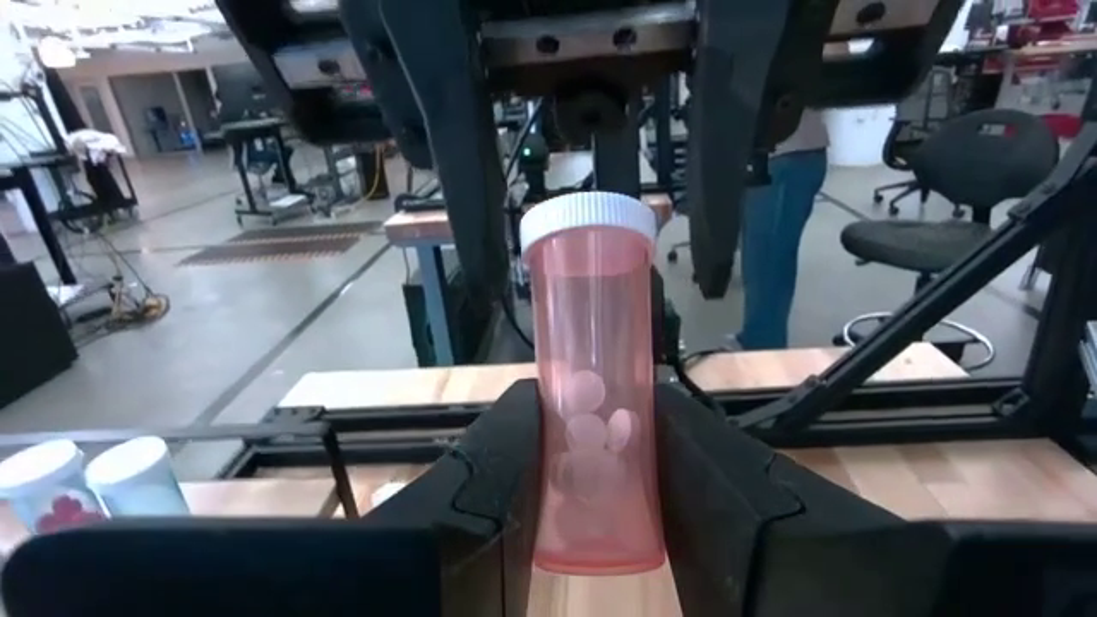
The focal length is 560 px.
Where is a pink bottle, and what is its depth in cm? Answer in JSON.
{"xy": [588, 230], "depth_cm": 10.0}
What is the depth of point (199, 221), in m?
5.232
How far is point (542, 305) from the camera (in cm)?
10.0
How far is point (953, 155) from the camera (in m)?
1.924
